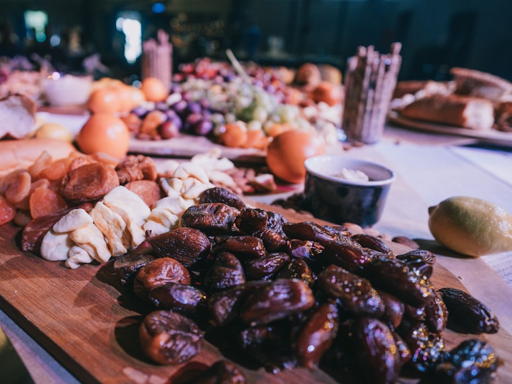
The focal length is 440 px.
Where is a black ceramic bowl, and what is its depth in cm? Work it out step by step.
Location: (346, 189)
Endpoints: (304, 182), (386, 195)
Apparent size = √((386 − 304)² + (195 − 182)²) = 83 px
True size ≈ 7.6 cm
Depth = focal length × true size ÷ apparent size = 440 × 7.6 ÷ 83 = 40.3 cm
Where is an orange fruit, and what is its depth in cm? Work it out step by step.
Location: (292, 154)
Endpoints: (272, 173), (315, 132)
Apparent size = √((315 − 272)² + (173 − 132)²) = 59 px
True size ≈ 6.7 cm
Depth = focal length × true size ÷ apparent size = 440 × 6.7 ÷ 59 = 50.0 cm
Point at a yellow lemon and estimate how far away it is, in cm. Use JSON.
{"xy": [473, 226], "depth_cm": 35.7}
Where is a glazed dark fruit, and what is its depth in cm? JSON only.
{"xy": [376, 355], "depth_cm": 23.1}
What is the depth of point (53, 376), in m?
0.26
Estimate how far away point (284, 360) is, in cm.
24.5
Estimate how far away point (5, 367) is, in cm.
24.0
